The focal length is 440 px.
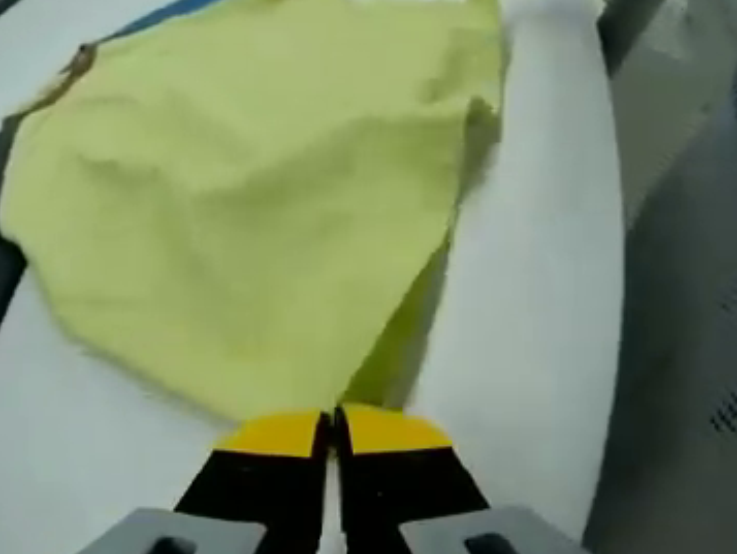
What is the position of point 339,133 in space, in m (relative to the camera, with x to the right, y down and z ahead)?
(-0.015, -0.074, 0.218)

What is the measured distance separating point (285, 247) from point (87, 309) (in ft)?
0.356

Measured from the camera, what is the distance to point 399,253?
0.191m

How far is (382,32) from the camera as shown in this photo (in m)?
0.286

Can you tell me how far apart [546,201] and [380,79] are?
0.129m

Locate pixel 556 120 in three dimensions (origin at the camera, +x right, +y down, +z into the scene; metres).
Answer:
(0.113, -0.087, 0.230)

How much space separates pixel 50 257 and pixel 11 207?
79 mm

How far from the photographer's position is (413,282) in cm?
18.4

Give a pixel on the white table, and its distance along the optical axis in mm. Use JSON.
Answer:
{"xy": [548, 333], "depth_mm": 171}

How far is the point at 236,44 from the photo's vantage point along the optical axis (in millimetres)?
305

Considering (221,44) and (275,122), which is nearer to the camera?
(275,122)

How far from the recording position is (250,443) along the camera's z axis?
93 mm

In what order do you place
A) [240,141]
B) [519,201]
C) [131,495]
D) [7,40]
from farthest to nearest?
[7,40]
[240,141]
[519,201]
[131,495]

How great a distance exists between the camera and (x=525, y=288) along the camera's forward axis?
18.3 centimetres

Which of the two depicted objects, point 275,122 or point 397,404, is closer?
point 397,404

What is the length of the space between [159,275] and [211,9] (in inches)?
11.52

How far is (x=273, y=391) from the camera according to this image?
16.4cm

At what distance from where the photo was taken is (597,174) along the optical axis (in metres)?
0.208
